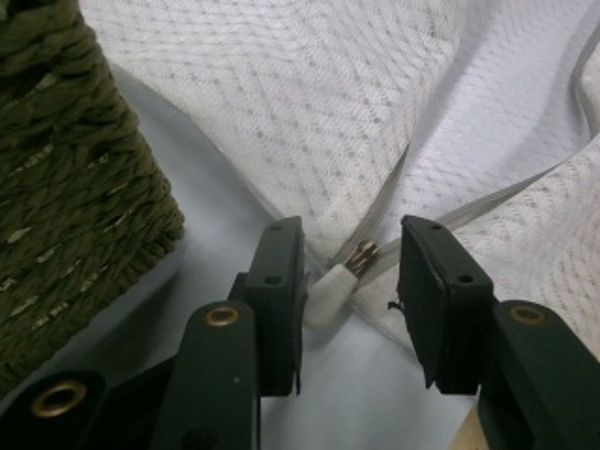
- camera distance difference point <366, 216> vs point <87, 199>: 32 mm
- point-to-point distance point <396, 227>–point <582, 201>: 59 mm
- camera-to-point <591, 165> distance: 129 mm
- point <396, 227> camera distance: 126 mm
